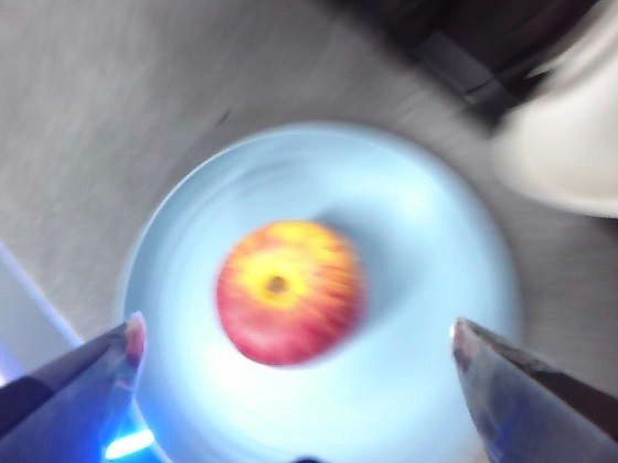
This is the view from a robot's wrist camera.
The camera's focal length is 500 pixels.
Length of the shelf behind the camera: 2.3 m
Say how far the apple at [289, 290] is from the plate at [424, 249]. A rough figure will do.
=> 4 inches.
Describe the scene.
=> A red and yellow apple sits on a round, light blue plate on a grey surface. Two gripper fingers reach in from the lower corners, with a bright blue light near the left one. A blurry white object and something black are at the upper right.
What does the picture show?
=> It shows a red and yellow apple on a light blue plate, with a gripper's fingers at the lower edges.
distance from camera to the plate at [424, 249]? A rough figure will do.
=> 10 inches.
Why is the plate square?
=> It isn't; the plate is round.
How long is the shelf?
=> The shelf is 2.3 m long.
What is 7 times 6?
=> 42
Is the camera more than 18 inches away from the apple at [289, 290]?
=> No.
